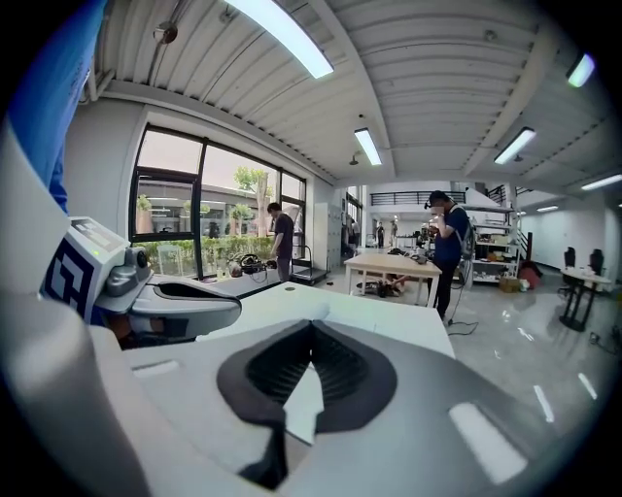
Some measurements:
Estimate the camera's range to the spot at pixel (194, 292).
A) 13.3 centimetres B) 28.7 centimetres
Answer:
A
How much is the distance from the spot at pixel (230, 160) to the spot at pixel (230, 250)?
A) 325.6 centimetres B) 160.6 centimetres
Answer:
B
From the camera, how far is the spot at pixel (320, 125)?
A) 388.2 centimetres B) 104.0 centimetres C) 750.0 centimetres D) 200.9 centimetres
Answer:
D
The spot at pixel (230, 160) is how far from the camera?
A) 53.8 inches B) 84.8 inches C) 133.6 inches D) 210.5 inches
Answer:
B
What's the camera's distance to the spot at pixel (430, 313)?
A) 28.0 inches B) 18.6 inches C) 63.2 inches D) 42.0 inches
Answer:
B
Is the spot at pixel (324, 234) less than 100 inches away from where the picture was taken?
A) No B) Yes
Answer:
A
